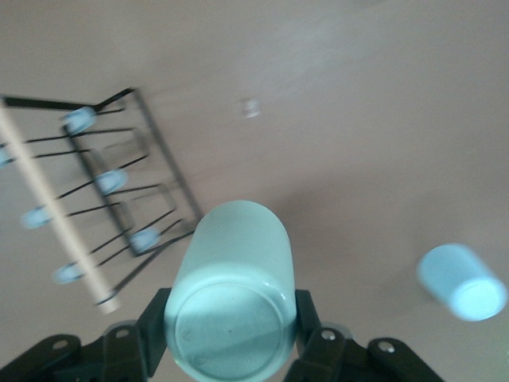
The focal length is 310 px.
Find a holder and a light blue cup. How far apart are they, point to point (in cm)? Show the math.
Holder: pixel (104, 191), depth ≈ 32.6 cm
Light blue cup: pixel (462, 282), depth ≈ 35.5 cm
Offset across the image ≈ 41.5 cm
Depth offset = 35.5 - 32.6 = 2.9 cm
Total distance = sqrt(offset across the image^2 + depth offset^2) = sqrt(41.5^2 + 2.9^2) = 41.6 cm
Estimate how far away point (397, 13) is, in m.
0.375
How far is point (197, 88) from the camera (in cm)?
42.4
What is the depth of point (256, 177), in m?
0.442
